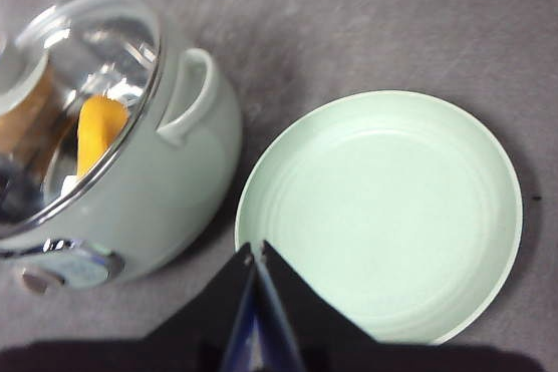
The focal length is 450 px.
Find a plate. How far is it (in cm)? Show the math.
Location: (385, 195)
Endpoints: (281, 134), (504, 279)
Apparent size = √((504 - 281)² + (279 - 134)²) = 266 px
Actual size ≈ 19.2 cm
Distance = focal length × actual size / apparent size = 450 × 19.2 / 266 = 32.5 cm
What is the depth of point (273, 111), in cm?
43.2
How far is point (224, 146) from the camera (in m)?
0.369
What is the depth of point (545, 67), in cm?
32.8
